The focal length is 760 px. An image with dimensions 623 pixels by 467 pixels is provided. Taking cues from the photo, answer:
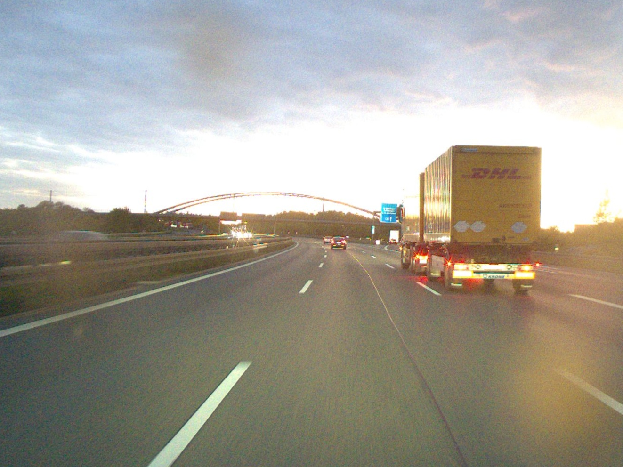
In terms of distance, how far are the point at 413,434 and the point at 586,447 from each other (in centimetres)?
129

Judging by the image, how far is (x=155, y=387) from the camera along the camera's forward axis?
25.3 feet

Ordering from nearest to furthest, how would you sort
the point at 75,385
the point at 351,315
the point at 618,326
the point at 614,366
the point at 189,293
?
the point at 75,385, the point at 614,366, the point at 618,326, the point at 351,315, the point at 189,293

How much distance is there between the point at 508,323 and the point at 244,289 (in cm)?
952

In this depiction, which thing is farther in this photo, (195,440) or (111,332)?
(111,332)

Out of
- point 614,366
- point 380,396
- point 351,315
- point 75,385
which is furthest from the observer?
point 351,315

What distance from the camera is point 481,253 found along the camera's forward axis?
21.4 metres

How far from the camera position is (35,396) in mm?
7244

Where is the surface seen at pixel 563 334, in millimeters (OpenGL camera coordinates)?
(3933, -1506, -11607)

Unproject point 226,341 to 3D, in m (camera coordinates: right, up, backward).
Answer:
(-1.20, -1.46, -10.89)

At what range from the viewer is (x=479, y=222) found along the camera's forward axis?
19794mm

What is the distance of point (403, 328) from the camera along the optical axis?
40.9 feet

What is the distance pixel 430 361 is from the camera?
9144mm

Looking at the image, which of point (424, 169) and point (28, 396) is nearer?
point (28, 396)

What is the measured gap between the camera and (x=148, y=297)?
59.5 feet

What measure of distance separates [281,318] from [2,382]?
664 centimetres

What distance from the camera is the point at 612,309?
52.3ft

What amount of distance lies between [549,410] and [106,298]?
1318 centimetres

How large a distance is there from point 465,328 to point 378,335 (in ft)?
5.61

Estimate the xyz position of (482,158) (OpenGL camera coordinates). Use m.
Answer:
(4.50, 1.88, -19.80)

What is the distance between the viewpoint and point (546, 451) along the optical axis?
5307 mm

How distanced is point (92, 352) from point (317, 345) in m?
2.92

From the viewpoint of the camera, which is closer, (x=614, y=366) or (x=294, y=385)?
(x=294, y=385)
